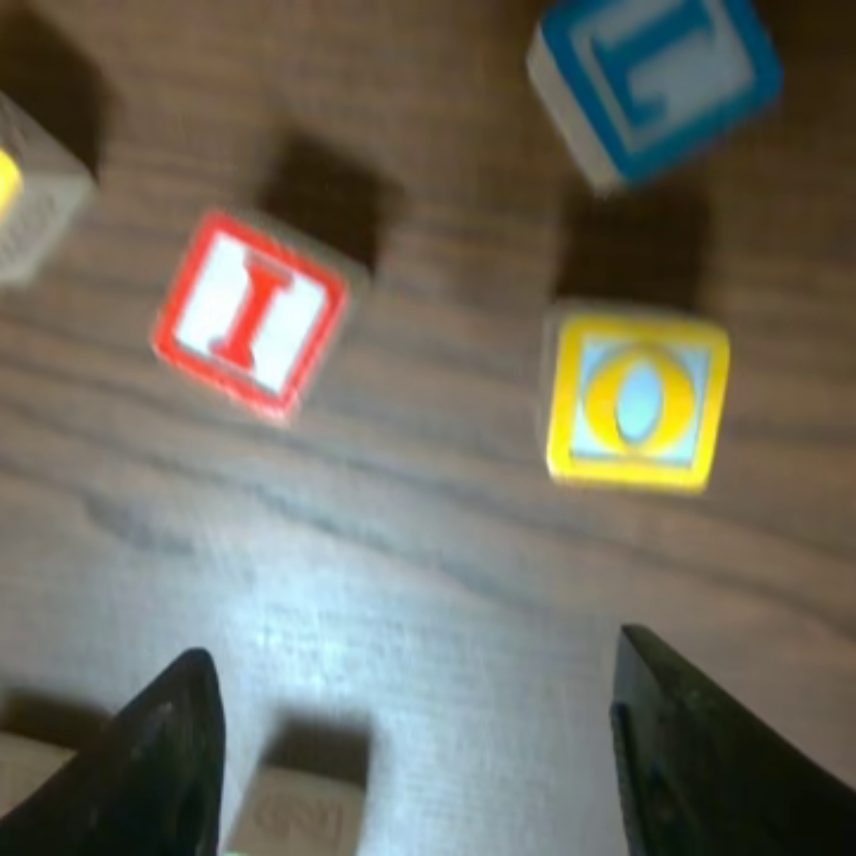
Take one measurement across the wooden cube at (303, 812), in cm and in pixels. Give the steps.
Actual size: about 3.0 cm
Endpoints: (241, 812), (362, 812)
Apparent size = 362 - 241 = 121 px
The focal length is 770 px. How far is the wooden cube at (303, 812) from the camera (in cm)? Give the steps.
Distance from the camera = focal length * actual size / apparent size = 770 * 3.0 / 121 = 19.1 cm
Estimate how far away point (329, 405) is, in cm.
17.6
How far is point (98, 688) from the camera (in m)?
0.20
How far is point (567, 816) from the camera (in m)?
0.20
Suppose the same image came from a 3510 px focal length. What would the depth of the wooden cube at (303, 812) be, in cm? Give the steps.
Distance from the camera = focal length * actual size / apparent size = 3510 * 3.0 / 121 = 87.0 cm
